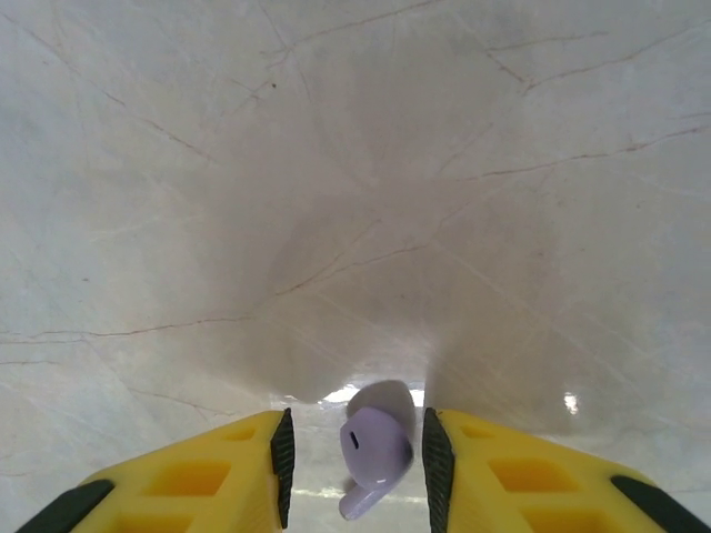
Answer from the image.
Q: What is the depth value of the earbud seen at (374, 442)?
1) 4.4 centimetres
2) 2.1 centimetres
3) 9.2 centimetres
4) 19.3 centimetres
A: 3) 9.2 centimetres
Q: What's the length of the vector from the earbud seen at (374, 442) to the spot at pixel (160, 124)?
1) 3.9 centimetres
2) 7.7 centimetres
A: 2) 7.7 centimetres
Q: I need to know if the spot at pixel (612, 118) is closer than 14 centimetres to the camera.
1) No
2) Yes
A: 2) Yes
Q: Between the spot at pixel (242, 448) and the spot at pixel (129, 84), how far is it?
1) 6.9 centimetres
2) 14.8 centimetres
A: 1) 6.9 centimetres
